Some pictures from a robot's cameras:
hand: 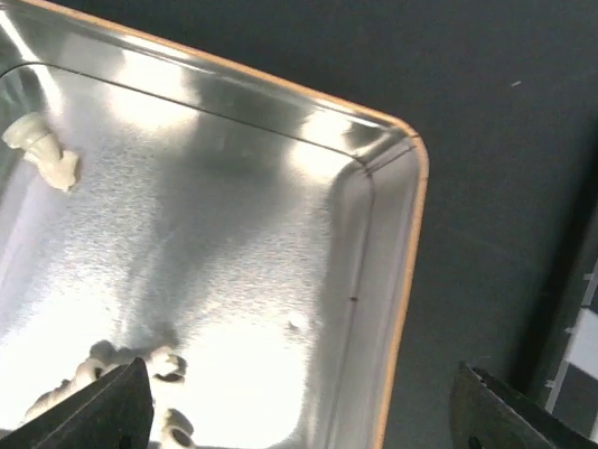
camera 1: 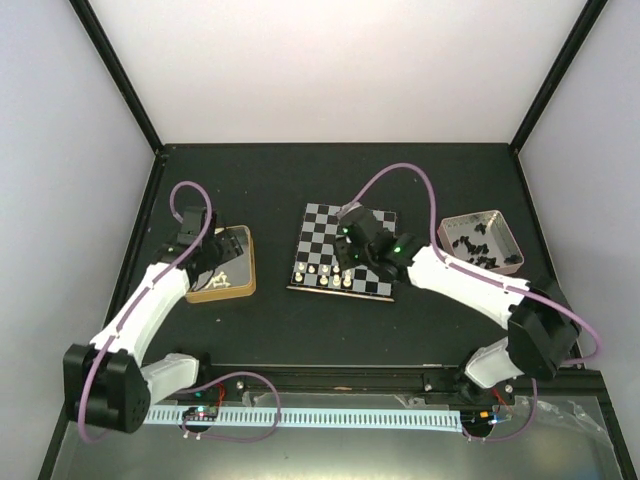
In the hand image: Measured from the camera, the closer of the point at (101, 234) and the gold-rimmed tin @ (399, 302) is the gold-rimmed tin @ (399, 302).
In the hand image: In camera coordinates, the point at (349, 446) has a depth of 181 mm.
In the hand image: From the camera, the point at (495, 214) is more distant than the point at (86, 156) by 53 mm.
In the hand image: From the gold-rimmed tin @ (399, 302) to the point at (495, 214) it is 117 mm.
